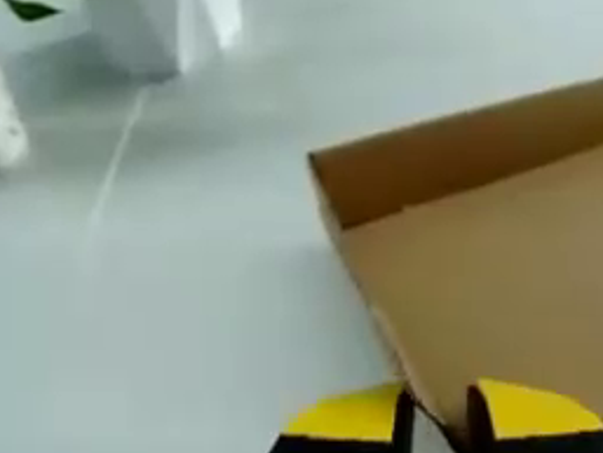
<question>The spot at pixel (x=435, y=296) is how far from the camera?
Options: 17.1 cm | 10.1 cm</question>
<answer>17.1 cm</answer>
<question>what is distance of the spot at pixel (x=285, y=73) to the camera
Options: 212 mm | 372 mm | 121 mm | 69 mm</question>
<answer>372 mm</answer>
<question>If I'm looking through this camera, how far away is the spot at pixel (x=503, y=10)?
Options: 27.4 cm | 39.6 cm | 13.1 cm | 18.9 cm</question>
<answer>39.6 cm</answer>
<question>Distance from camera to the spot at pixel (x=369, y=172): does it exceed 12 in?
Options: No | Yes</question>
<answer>No</answer>
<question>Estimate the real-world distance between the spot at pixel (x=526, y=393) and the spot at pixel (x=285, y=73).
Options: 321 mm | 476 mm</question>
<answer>321 mm</answer>
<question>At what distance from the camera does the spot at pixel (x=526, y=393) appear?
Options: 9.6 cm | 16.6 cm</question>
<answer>9.6 cm</answer>
